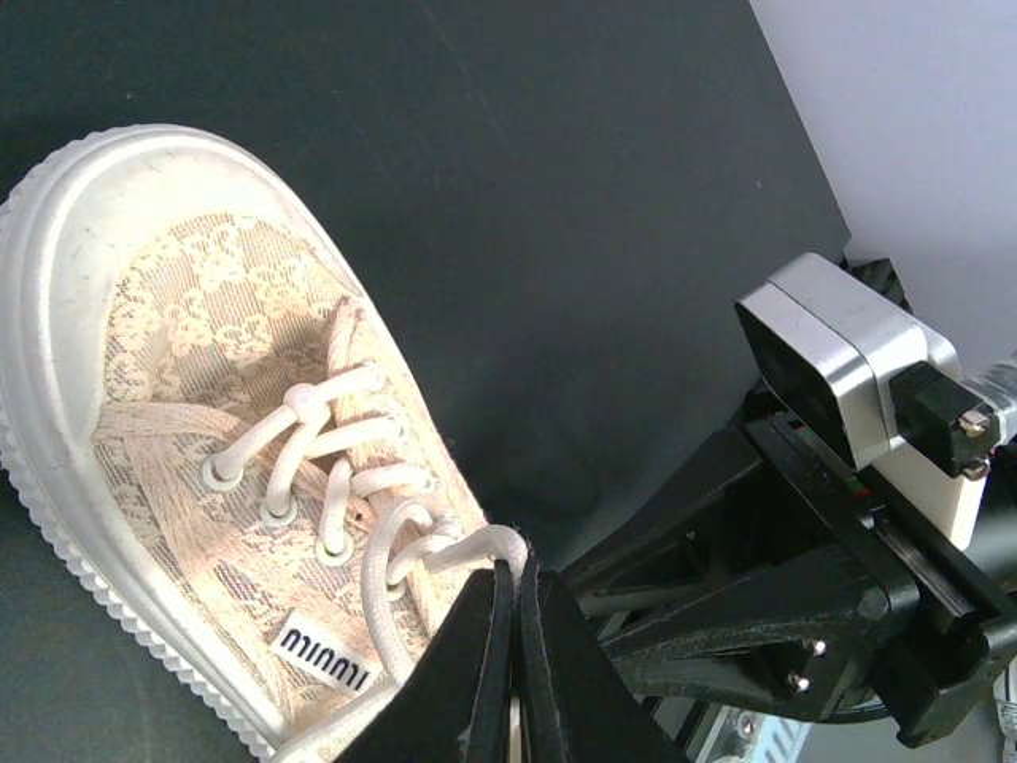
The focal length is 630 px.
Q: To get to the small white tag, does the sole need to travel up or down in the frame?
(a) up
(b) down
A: b
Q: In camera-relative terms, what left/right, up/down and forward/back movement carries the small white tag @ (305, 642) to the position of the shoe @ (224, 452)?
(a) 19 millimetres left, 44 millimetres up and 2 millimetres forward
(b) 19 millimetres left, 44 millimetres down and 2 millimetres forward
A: a
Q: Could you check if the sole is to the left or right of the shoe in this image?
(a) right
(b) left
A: b
